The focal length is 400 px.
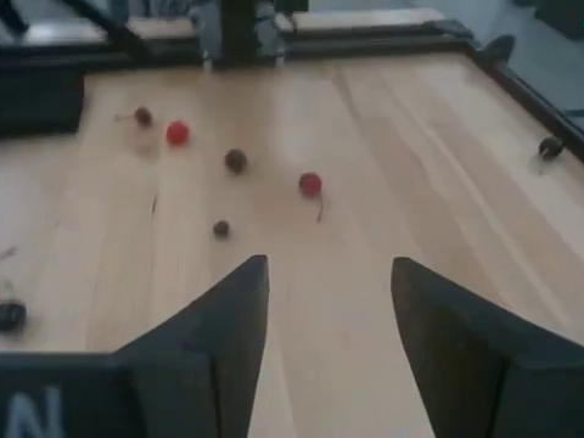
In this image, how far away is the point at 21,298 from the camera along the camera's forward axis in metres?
0.31

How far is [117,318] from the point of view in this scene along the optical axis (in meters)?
0.30

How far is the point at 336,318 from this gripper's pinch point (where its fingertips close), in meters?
0.21

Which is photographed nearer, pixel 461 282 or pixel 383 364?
pixel 383 364

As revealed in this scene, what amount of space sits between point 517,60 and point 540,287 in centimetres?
272.0

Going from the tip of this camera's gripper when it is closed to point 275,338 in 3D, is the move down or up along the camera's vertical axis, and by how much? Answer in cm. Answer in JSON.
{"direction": "down", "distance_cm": 7.2}

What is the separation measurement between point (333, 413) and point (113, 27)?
0.55 m

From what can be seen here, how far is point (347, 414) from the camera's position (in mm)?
261

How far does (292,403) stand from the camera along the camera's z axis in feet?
0.87

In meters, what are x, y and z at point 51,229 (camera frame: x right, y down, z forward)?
(-0.223, 0.010, 0.365)

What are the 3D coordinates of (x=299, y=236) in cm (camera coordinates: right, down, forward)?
(0.7, 1.6, 36.6)

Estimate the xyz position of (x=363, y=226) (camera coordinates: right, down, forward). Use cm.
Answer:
(6.8, 0.8, 37.7)

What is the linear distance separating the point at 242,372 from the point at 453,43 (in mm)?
696

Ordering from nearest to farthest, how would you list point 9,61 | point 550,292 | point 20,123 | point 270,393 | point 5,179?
point 270,393
point 550,292
point 5,179
point 20,123
point 9,61

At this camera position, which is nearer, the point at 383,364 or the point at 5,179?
the point at 383,364

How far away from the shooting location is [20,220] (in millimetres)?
371

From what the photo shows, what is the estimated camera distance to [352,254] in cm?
35.3

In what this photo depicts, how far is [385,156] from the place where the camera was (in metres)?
0.45

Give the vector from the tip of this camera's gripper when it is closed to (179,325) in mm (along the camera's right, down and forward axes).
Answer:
(-30, 0, -40)

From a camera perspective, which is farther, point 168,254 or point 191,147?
point 191,147

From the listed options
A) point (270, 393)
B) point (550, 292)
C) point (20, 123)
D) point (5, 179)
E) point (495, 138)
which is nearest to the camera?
point (270, 393)

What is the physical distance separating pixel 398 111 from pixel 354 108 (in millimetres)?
57

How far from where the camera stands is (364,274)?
1.114 feet

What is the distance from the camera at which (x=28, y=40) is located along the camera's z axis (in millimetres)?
611

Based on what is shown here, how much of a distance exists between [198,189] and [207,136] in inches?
3.61

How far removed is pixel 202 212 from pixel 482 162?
1.038 feet

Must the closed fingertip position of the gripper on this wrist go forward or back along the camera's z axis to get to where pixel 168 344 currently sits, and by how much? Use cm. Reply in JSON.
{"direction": "back", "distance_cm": 4.6}
